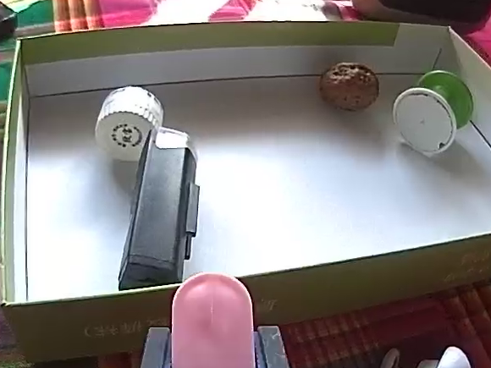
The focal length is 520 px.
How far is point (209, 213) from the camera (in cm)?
20.7
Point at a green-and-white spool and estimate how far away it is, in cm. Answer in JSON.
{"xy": [436, 112], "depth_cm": 22.7}
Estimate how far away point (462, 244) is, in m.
0.163
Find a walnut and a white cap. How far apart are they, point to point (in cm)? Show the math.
Walnut: pixel (349, 85), depth: about 24.3 cm
White cap: pixel (129, 124), depth: about 20.6 cm
Offset across the image: about 10.4 cm
Depth offset = 24.3 - 20.6 = 3.7 cm
Total distance = sqrt(offset across the image^2 + depth offset^2) = sqrt(10.4^2 + 3.7^2) = 11.0 cm
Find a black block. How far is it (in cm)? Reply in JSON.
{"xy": [161, 220], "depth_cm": 16.7}
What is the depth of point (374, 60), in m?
0.278
